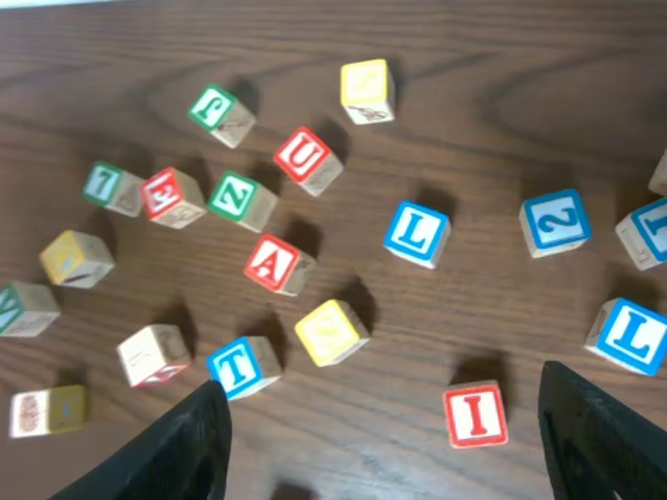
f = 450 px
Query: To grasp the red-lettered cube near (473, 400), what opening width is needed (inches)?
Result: approx. 1.2 inches
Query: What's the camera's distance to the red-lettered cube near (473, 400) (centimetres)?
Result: approx. 24.1 centimetres
